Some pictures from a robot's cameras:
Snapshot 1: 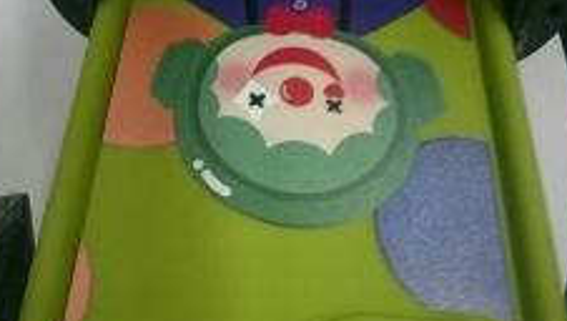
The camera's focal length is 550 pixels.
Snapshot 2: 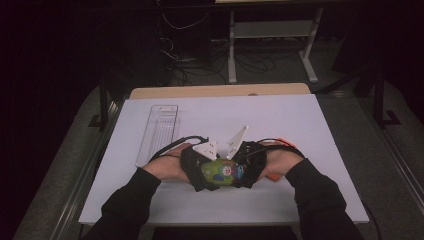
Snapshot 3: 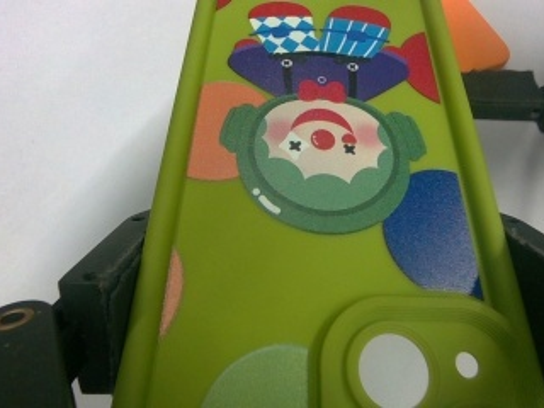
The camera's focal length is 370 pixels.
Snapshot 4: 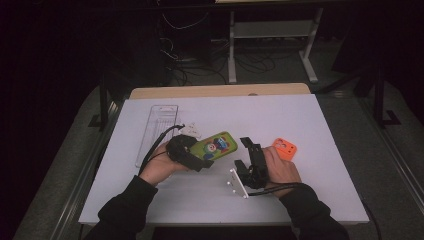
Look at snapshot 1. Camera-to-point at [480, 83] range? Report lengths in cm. I'd say 9.5 centimeters.
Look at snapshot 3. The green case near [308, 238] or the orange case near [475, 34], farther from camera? The orange case, I'd say.
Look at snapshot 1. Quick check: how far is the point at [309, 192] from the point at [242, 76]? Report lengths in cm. Best guess: 2.4 centimeters.
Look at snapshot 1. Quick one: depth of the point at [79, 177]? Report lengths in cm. The point at [79, 177] sits about 8.3 centimeters away.
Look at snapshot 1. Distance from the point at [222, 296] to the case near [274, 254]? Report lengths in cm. 1.0 centimeters or so.
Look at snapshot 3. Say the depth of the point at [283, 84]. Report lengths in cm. 8.9 centimeters, roughly.
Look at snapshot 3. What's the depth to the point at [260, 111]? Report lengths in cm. The point at [260, 111] sits about 8.5 centimeters away.
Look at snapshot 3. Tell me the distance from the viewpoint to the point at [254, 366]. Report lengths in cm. 6.2 centimeters.
